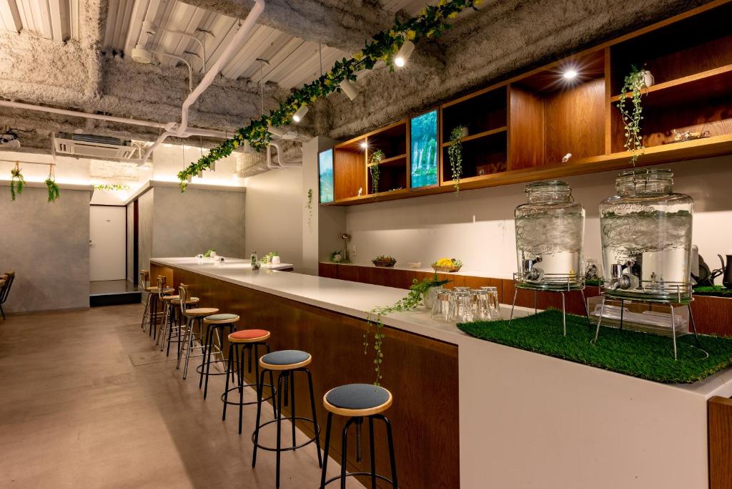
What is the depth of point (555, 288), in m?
1.411
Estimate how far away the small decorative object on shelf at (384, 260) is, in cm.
521.9
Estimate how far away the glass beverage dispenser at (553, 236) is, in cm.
145.3
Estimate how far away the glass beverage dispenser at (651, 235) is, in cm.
119.1
